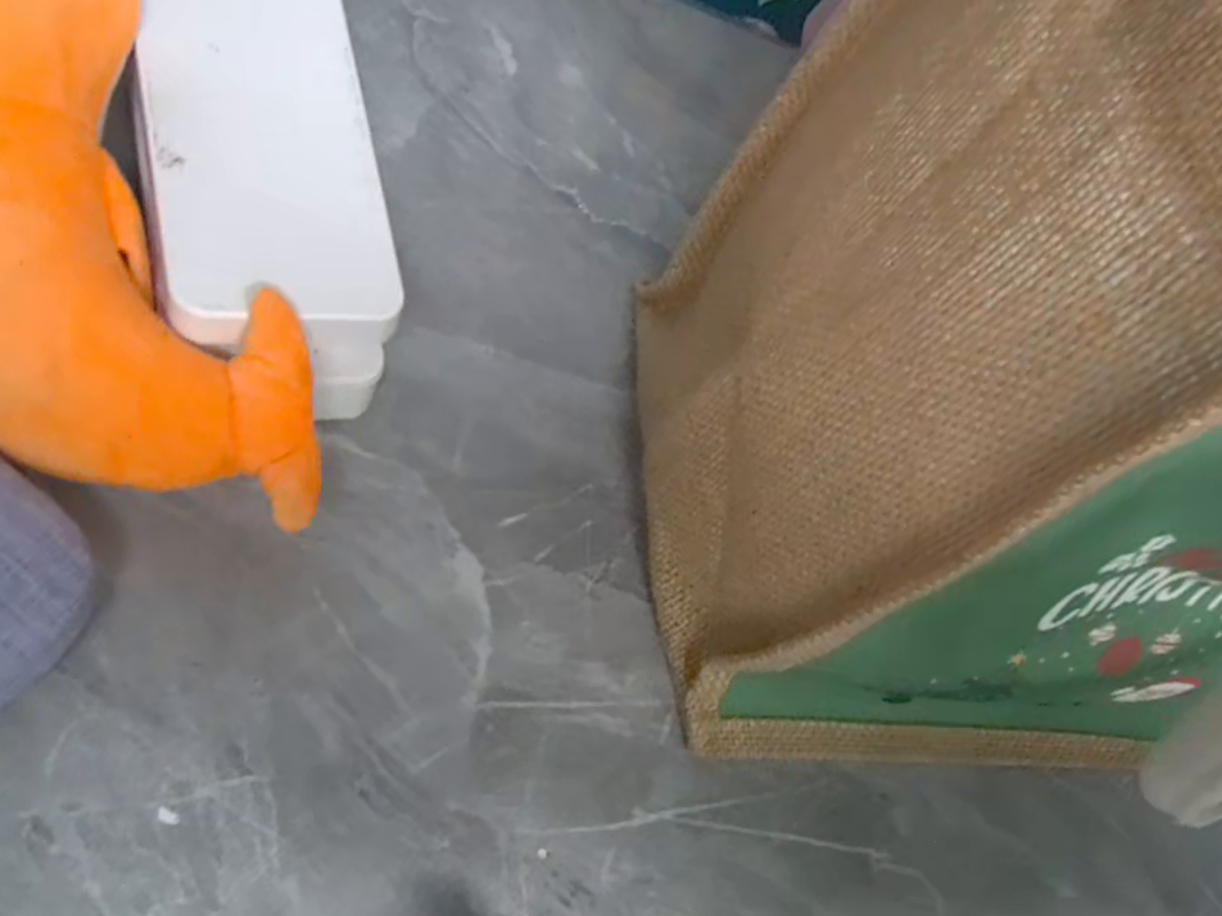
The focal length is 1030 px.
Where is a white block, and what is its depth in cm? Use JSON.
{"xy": [265, 124], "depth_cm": 31.0}
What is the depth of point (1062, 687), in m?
0.35
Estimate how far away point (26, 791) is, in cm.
26.9
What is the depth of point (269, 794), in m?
0.29
